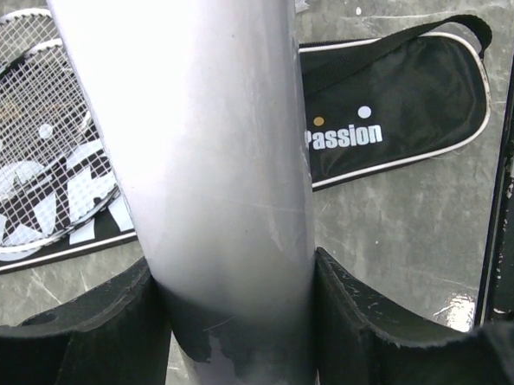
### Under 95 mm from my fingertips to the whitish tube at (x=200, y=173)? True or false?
True

